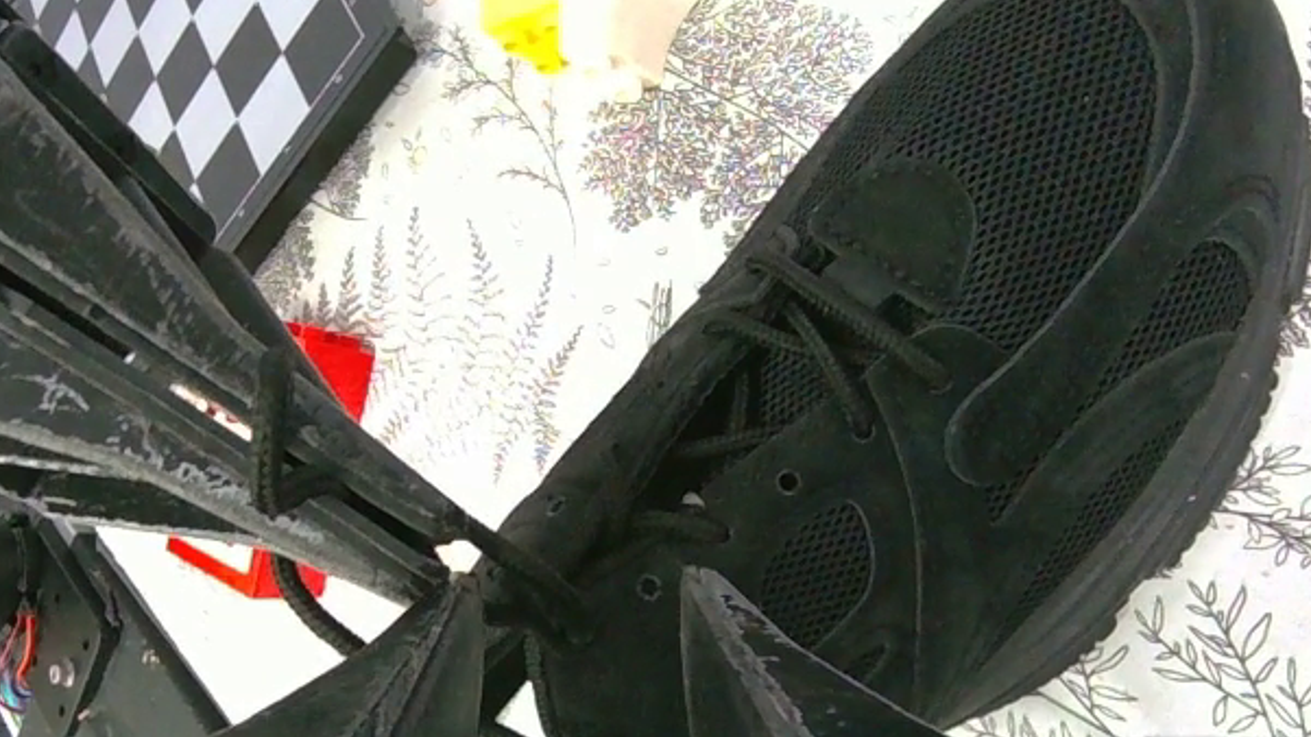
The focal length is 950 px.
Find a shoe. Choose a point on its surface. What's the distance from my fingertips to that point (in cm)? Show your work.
Where the fingertips would meet: at (579, 589), depth ≈ 14.9 cm
Shoe: at (925, 435), depth ≈ 16.2 cm
Forward = object depth − fingertip depth = 16.2 − 14.9 = 1.3 cm
Right of the fingertips ≈ 5.9 cm
Down from the fingertips ≈ -2.5 cm
Distance = √(forward² + right² + down²) = √(1.3² + 5.9² + (-2.5)²) = 6.5 cm
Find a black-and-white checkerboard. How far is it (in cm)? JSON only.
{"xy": [219, 31], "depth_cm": 40.7}
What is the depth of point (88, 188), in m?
0.112
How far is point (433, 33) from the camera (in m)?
0.354
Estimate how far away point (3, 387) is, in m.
0.110
